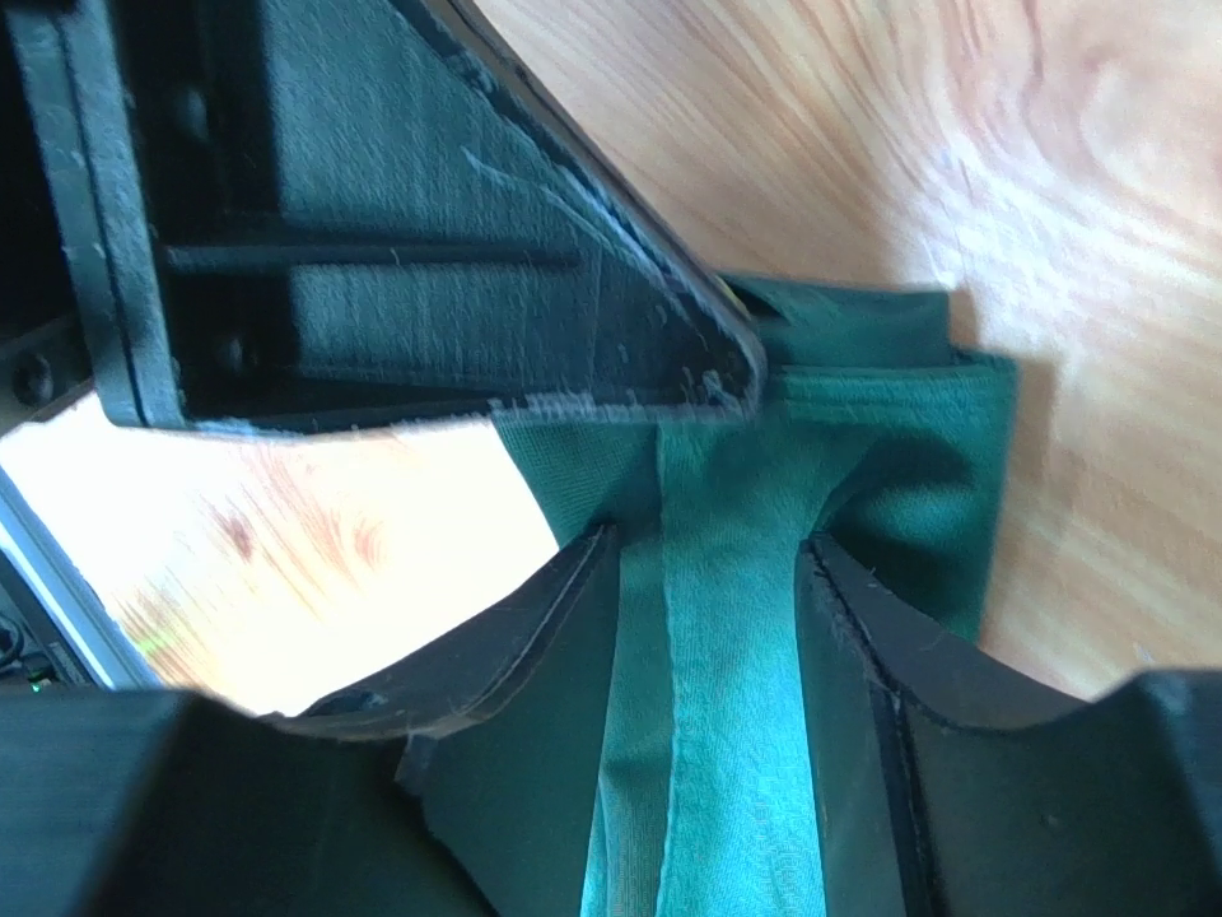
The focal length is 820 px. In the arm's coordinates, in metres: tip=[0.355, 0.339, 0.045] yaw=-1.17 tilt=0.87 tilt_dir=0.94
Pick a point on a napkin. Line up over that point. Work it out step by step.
Napkin: at (896, 440)
Going straight down, the gripper lands at: (733, 536)
Error right in the picture ≈ 0.031 m
Error up in the picture ≈ 0.020 m
Picture right, in the arm's axes = (cos(yaw), sin(yaw)) = (cos(-1.17), sin(-1.17)) = (0.390, -0.921)
Picture up, in the arm's axes = (-sin(yaw), cos(yaw)) = (0.921, 0.390)
Move = error right * picture right + error up * picture up = 0.031 * (0.390, -0.921) + 0.020 * (0.921, 0.390) = (0.031, -0.021) m
New position = tip + move = (0.355, 0.339) + (0.031, -0.021) = (0.386, 0.318) m
Length of the move = sqrt(0.031^2 + (-0.021)^2) = 0.037 m
Lined up before the move (within 0.02 m)? 0.037 >= 0.02, so no
